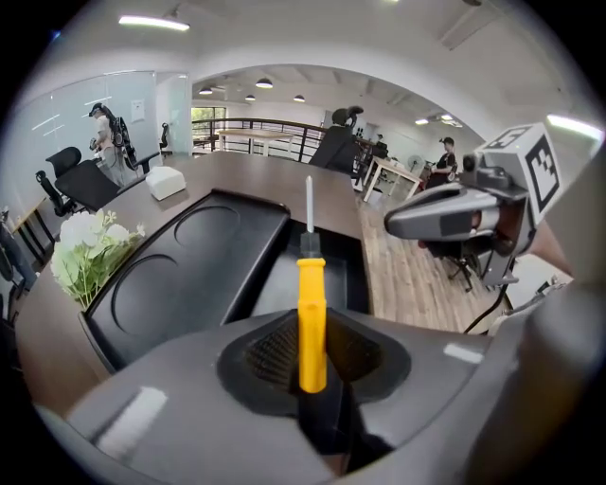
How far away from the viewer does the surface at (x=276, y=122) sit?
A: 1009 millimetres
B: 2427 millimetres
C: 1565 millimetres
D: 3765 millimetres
B
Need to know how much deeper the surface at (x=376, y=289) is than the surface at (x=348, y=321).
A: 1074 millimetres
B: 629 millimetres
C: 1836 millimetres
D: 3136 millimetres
A
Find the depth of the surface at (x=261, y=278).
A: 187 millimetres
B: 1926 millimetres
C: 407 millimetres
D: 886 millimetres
A
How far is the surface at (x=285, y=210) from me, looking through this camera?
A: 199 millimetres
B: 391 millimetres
A
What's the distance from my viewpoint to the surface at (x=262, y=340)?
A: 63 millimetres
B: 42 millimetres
A
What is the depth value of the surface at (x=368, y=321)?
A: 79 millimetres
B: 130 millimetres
A
